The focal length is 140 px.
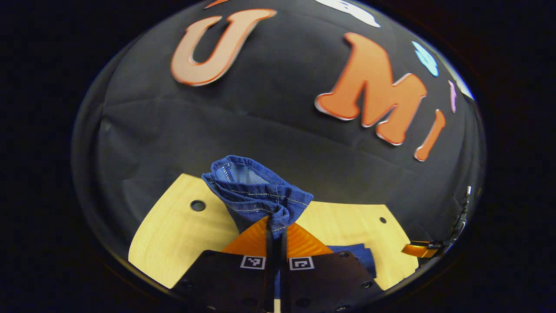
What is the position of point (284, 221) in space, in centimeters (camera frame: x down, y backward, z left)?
(6.4, -11.5, -0.7)

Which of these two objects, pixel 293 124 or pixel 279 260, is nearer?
pixel 279 260

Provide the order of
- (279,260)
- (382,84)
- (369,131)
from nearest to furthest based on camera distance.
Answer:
(279,260), (382,84), (369,131)

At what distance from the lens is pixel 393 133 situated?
0.361 meters

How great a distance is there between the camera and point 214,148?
452 mm

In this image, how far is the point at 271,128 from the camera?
397 mm

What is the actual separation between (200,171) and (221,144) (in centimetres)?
21.1

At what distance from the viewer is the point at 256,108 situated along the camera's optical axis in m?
0.352

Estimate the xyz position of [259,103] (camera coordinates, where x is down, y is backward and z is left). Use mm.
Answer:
(-170, -342, 49)

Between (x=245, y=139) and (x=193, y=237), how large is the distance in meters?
0.391

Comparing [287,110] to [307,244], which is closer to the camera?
[307,244]

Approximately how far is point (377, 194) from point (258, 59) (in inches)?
34.92

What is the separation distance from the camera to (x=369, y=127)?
0.364 metres

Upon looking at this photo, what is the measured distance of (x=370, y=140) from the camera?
1.305 feet

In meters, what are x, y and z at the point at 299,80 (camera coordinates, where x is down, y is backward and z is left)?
(-0.222, -0.292, -0.056)

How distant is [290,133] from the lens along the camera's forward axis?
403 mm

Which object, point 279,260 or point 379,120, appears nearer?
point 279,260

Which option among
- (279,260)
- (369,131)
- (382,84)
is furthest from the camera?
(369,131)

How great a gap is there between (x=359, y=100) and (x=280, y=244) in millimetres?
410

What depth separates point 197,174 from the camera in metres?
0.556

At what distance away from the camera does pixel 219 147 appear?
0.448m

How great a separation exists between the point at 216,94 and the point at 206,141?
19.3cm

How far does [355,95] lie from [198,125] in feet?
1.606
